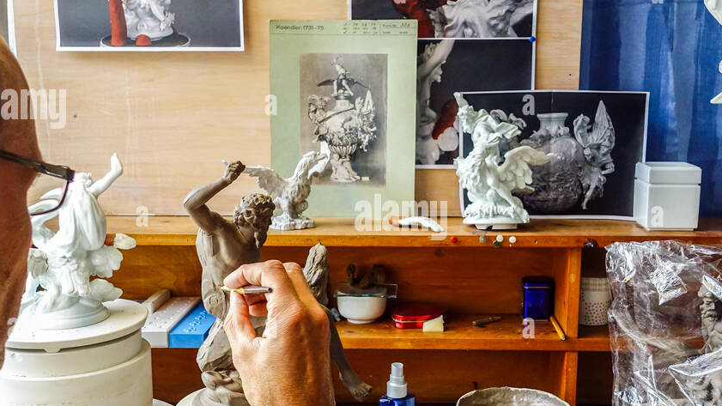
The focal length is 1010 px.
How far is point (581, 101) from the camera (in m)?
1.443
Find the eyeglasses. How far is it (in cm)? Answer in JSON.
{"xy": [6, 155], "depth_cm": 65.8}
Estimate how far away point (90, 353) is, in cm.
109.6
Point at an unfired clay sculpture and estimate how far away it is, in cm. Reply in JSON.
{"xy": [217, 266], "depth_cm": 97.5}
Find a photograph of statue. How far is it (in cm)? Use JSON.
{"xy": [345, 113], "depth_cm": 145.7}
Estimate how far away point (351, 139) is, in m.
1.466
